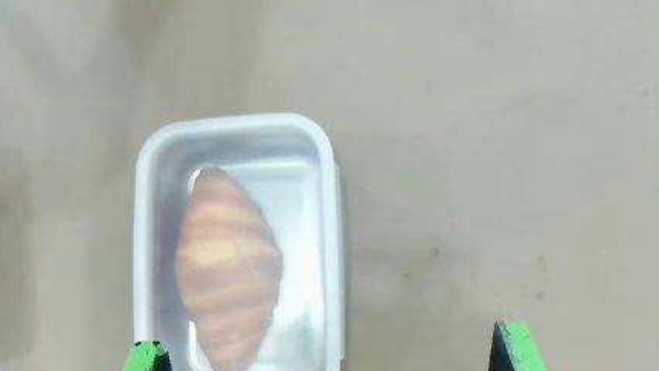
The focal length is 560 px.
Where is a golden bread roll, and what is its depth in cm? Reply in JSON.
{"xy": [227, 257], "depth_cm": 35.8}
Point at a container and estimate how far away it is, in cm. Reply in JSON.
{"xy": [279, 157], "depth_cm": 40.2}
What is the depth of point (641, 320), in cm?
36.4
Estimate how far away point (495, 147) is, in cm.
39.4
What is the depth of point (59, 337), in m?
0.415
